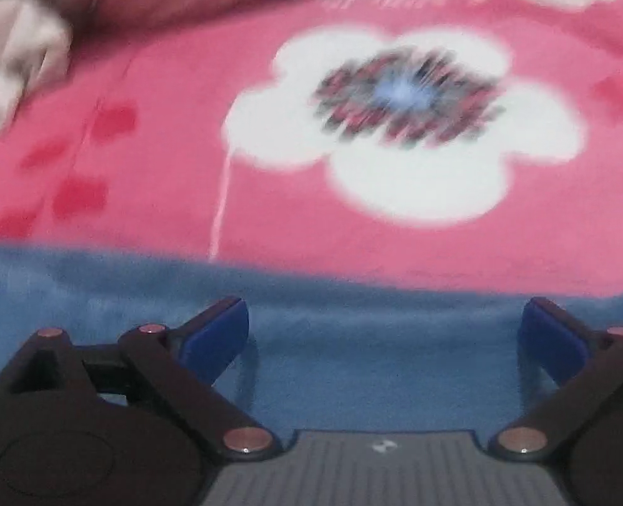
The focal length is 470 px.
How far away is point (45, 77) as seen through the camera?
0.39 meters

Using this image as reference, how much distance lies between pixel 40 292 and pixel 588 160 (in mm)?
304

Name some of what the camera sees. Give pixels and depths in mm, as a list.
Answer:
- jeans [377, 341]: 157 mm

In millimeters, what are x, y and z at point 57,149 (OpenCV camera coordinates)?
(-205, -74, 328)

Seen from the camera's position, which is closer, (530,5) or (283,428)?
(283,428)

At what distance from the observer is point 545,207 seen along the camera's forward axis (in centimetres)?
22.1

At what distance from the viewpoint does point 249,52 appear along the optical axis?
383 millimetres

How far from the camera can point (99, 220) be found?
0.866ft

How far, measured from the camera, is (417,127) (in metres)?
0.28

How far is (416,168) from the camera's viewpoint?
0.841ft

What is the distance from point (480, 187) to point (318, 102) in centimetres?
13.7

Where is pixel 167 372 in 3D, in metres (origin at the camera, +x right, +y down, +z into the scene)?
(-0.026, 0.022, 0.079)

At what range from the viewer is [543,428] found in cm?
5.8

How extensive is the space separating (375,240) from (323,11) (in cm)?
31.2

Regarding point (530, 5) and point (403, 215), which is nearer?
point (403, 215)

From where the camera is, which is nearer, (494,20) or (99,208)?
(99,208)

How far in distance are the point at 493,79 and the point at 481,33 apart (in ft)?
0.29

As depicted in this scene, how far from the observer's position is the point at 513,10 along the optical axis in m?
0.40
